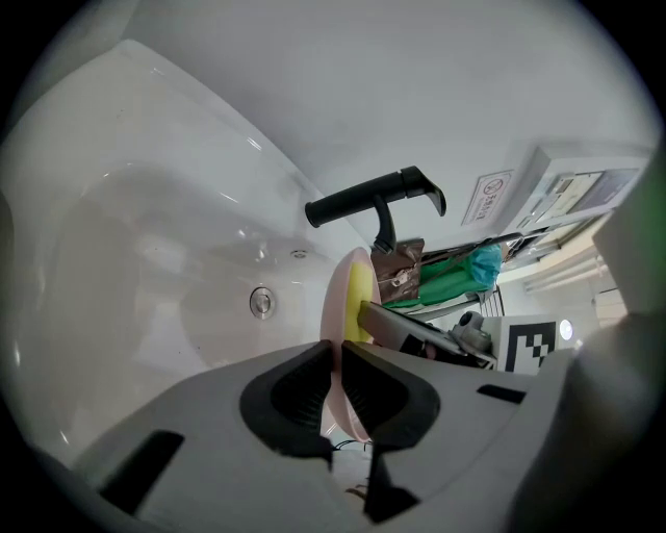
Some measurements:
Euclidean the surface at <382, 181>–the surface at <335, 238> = 16.5 centimeters
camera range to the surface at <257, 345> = 24.5 centimeters
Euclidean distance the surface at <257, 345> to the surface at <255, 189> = 24.7 centimeters
